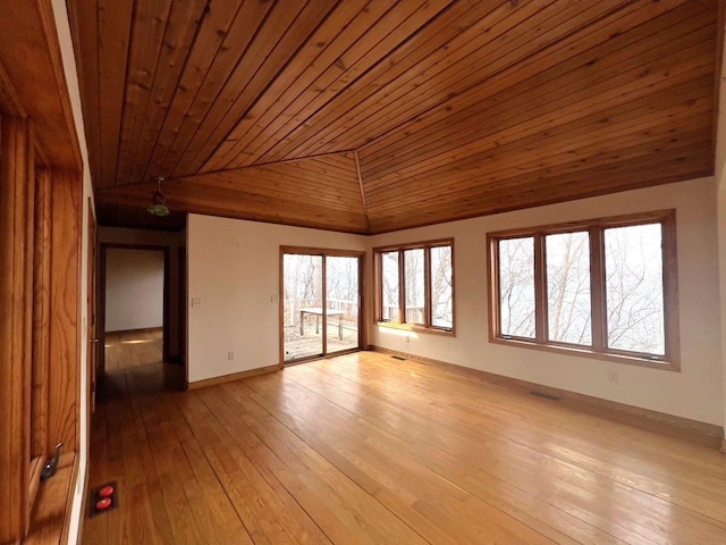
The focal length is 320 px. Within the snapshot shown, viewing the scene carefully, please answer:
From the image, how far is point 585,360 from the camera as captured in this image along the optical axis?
11.9ft

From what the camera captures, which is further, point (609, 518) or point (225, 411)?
point (225, 411)

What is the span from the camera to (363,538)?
5.87ft

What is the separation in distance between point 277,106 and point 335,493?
268 cm

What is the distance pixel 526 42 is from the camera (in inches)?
76.3

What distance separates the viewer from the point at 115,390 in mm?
4156

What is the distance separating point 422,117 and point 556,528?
10.3 ft

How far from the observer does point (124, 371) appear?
498 cm

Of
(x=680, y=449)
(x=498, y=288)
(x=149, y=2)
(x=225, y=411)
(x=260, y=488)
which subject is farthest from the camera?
(x=498, y=288)

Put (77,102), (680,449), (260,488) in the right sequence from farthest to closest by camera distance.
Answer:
(680,449) > (260,488) > (77,102)

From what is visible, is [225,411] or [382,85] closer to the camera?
[382,85]

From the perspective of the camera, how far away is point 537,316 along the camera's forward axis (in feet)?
13.5

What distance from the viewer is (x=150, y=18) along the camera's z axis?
1.27 m

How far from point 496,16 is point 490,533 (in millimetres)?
2850

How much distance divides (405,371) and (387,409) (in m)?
1.45

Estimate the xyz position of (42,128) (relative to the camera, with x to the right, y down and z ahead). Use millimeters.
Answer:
(-1131, -506, 1125)

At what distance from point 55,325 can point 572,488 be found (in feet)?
10.5

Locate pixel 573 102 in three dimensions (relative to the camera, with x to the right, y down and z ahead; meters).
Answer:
(1.65, -1.33, 2.51)

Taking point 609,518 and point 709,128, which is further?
point 709,128

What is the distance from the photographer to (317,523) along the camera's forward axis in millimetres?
1904

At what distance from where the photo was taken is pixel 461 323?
192 inches

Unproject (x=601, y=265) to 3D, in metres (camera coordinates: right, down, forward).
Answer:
(2.69, -0.08, 3.59)

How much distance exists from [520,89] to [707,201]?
2111 millimetres
